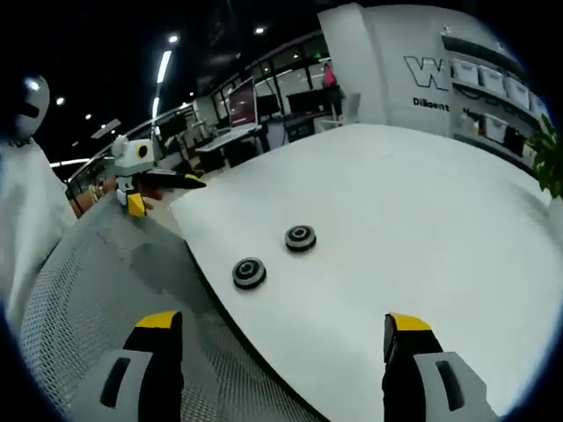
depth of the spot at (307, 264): 9.2 inches
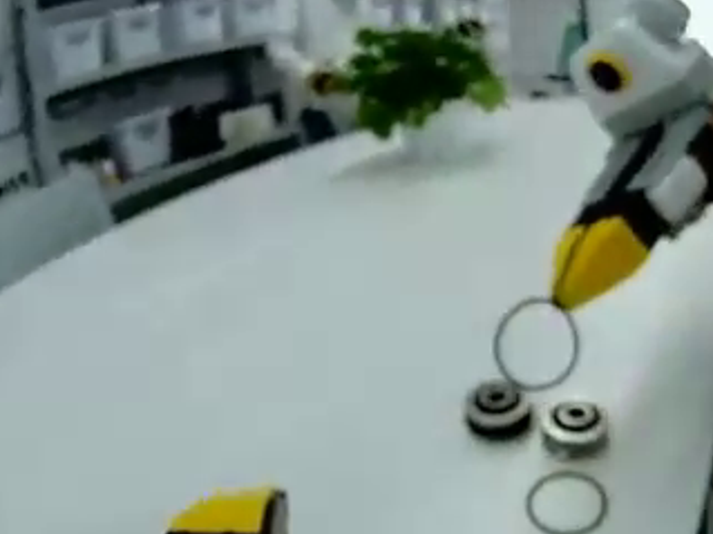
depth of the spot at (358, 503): 10.0 inches
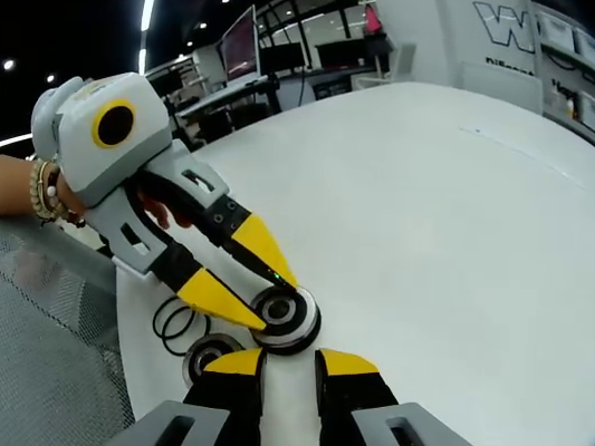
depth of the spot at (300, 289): 5.3 inches
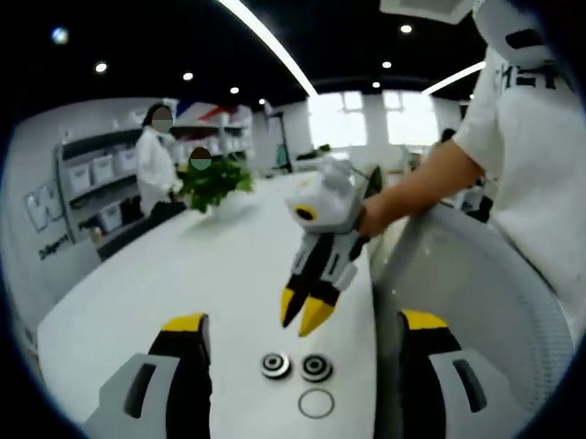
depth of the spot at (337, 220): 8.1 inches
